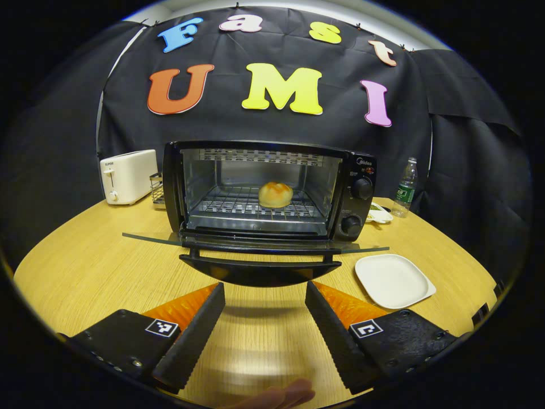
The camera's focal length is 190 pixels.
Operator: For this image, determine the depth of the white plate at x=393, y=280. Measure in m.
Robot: approximately 0.214 metres
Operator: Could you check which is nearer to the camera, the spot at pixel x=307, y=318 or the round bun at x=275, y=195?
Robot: the spot at pixel x=307, y=318
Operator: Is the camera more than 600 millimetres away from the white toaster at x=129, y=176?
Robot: nope
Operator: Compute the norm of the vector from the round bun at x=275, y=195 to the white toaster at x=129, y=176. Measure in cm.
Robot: approximately 40.4 centimetres
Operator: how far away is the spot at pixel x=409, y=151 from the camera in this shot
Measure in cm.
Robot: approximately 70.9 centimetres
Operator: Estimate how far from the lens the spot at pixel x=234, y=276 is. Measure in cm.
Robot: approximately 12.6 centimetres
